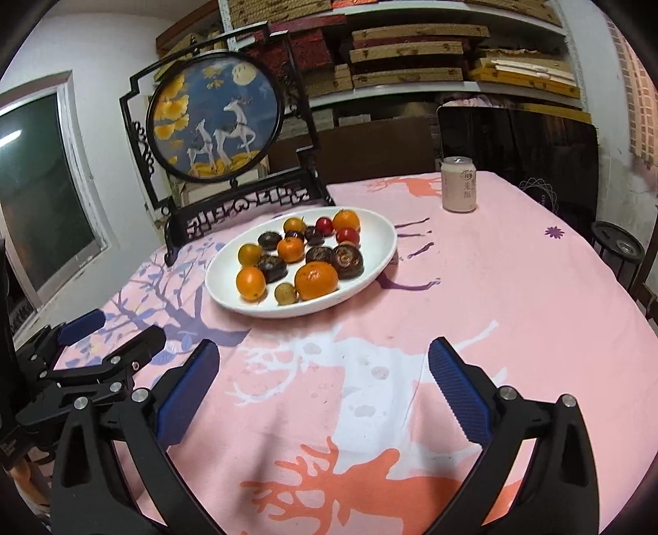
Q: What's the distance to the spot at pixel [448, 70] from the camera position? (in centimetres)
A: 78.7 cm
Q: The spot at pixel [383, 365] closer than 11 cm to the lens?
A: No
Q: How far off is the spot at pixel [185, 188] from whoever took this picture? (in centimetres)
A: 135.2 cm
